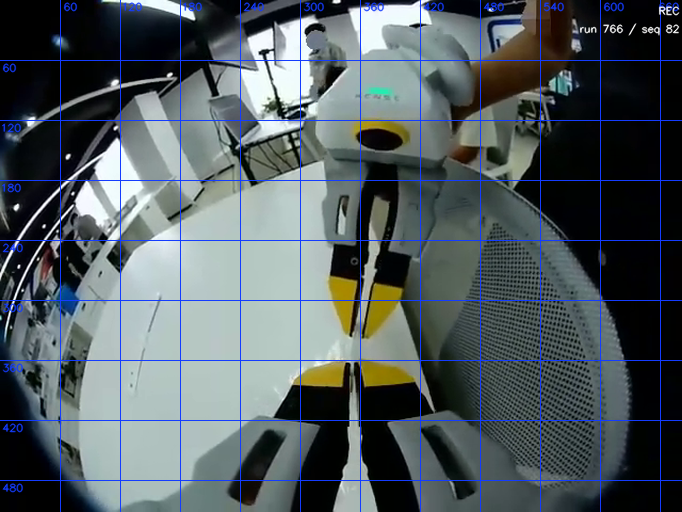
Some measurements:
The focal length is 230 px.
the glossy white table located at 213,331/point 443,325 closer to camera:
point 443,325
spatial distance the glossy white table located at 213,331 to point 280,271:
6.6 in
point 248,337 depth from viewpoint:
12.3 in
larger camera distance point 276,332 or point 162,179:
point 162,179
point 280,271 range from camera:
15.6 in
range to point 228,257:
18.7 in
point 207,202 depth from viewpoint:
125.5 in
